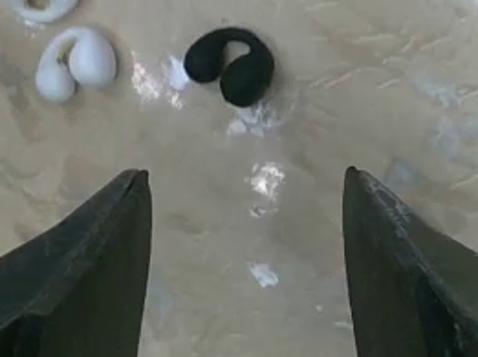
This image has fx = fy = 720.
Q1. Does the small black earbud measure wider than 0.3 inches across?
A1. yes

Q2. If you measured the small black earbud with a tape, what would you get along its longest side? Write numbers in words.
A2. one inch

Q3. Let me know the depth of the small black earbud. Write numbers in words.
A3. eight inches

